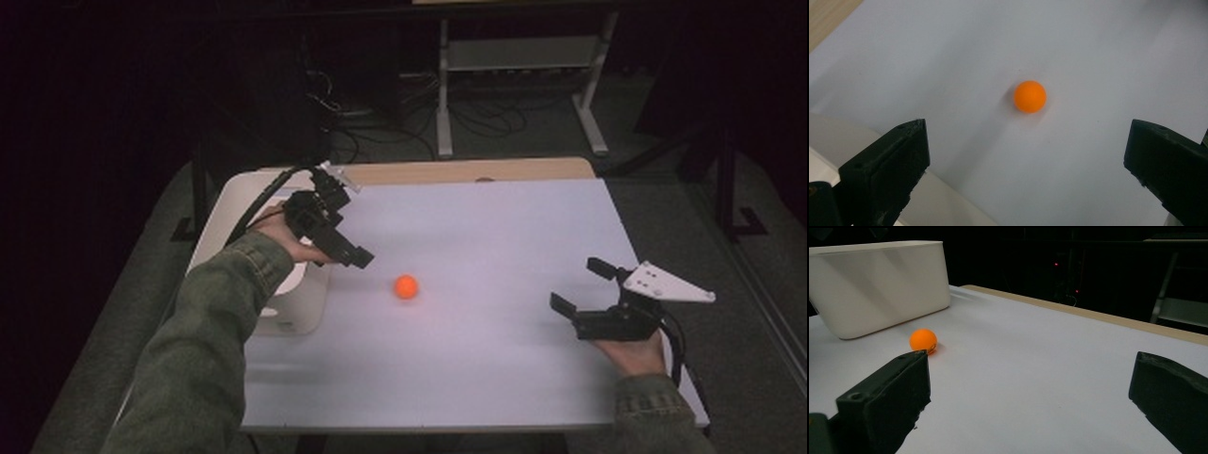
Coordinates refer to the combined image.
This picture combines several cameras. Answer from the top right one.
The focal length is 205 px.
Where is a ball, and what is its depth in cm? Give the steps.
Pixel: (1030, 96)
Edge pixels: (1029, 80), (1029, 113)
Size in pixels = 113 - 80 = 33 px
True size ≈ 4.0 cm
Distance from the camera = focal length · true size / size in pixels = 205 · 4.0 / 33 = 24.8 cm
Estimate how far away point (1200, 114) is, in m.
0.281
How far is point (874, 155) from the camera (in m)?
0.061
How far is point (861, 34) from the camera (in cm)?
29.9
